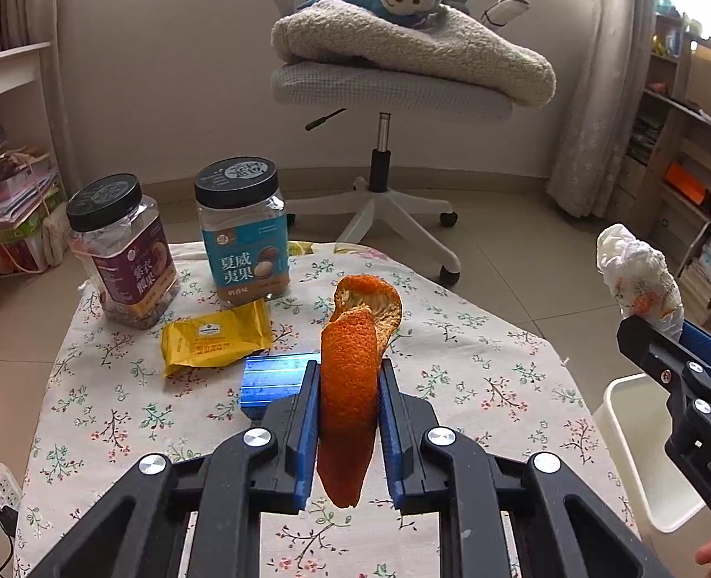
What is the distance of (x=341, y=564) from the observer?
0.666 feet

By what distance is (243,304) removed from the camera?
1.323 ft

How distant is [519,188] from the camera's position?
141.5 centimetres

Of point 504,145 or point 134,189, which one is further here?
point 504,145

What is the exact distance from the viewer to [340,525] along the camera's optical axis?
23.0 centimetres

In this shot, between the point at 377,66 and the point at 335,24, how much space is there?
0.112 meters

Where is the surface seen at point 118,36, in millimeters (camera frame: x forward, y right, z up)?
(701, -779, 839)

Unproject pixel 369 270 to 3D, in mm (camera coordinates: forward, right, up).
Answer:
(472, 19, 25)

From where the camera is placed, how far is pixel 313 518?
23.3cm

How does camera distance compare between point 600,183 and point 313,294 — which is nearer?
point 313,294

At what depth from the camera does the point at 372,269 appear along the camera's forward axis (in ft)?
1.561

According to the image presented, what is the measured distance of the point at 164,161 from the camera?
1060mm

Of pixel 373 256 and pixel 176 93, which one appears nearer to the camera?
pixel 373 256

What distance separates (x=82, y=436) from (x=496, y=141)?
1559 mm

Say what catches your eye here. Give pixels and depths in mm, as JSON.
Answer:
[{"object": "blue box", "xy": [272, 379], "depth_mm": 291}, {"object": "flowered tablecloth", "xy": [132, 421], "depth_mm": 274}, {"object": "office chair", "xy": [390, 85], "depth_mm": 517}, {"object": "yellow packet", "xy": [214, 340], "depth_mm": 344}]

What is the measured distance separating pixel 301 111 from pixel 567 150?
3.545 feet

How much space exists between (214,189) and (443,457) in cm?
32.1

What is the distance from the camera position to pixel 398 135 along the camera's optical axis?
121.0 centimetres
